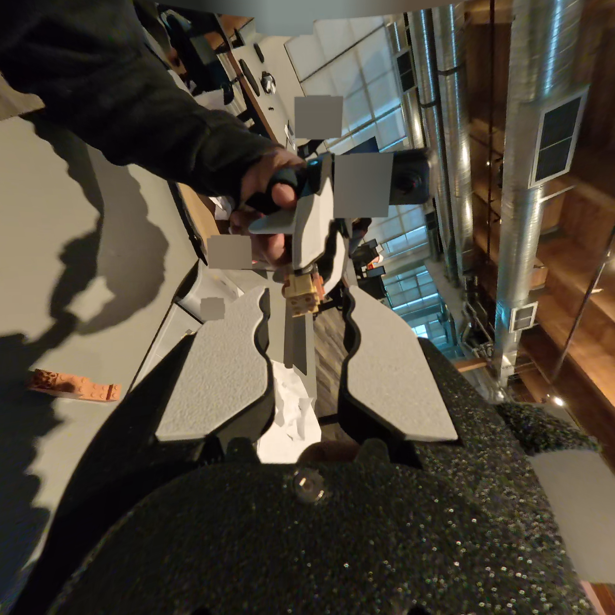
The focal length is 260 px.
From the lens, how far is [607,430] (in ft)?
12.181

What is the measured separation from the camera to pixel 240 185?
0.867 ft

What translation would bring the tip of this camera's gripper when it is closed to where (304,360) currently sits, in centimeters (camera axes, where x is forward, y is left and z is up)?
(63.0, 0.8, -16.8)

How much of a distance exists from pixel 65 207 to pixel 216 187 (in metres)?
0.184

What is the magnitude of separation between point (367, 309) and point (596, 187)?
3.707m

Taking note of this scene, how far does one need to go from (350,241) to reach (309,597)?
411.4 cm

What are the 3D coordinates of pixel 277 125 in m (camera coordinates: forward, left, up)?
(1.927, 0.221, 1.360)

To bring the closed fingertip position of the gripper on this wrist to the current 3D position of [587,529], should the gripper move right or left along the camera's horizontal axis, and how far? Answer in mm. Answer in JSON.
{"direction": "right", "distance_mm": 460}

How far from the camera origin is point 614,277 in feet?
9.706

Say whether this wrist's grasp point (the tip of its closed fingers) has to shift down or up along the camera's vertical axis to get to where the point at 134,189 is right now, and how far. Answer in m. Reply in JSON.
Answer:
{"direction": "up", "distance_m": 0.173}

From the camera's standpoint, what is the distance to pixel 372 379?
7.7 centimetres

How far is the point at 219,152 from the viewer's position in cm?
26.0

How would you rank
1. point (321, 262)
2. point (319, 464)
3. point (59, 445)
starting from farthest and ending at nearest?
1. point (59, 445)
2. point (321, 262)
3. point (319, 464)

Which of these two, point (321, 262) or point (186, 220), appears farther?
point (186, 220)

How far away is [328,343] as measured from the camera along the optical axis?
151.67 inches

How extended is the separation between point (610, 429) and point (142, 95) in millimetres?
5984

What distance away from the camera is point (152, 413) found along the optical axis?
0.217 feet

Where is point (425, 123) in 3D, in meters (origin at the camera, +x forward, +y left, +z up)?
(4.913, -2.254, 3.504)

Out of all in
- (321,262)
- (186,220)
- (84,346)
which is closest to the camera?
(321,262)

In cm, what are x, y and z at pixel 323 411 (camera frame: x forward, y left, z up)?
(280.3, -16.9, -113.3)

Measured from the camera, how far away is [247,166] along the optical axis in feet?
0.843

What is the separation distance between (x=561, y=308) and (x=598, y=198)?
248.7cm

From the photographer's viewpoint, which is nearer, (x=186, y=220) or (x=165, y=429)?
(x=165, y=429)

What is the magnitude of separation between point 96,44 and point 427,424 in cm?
36.3

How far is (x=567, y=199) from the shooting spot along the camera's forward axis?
3.300m

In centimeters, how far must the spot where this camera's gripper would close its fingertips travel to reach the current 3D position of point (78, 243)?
31.2

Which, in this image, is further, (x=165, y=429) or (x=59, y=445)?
(x=59, y=445)
